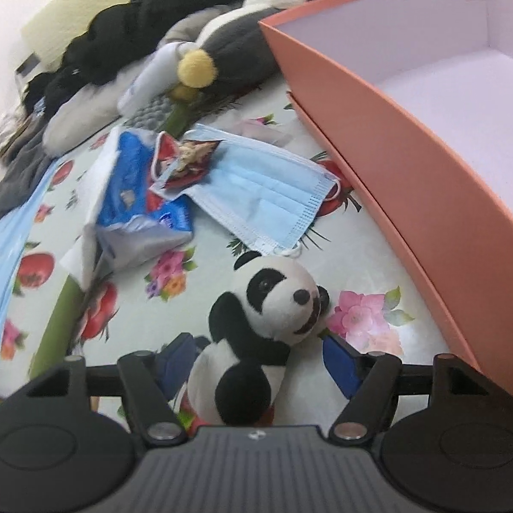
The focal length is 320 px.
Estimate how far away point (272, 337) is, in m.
0.144
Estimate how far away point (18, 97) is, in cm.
131.3
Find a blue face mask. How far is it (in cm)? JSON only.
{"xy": [261, 191], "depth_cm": 27.7}
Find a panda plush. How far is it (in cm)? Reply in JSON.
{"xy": [273, 305], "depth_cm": 13.9}
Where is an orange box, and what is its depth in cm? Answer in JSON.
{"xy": [453, 112], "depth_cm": 23.6}
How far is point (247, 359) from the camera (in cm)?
13.8
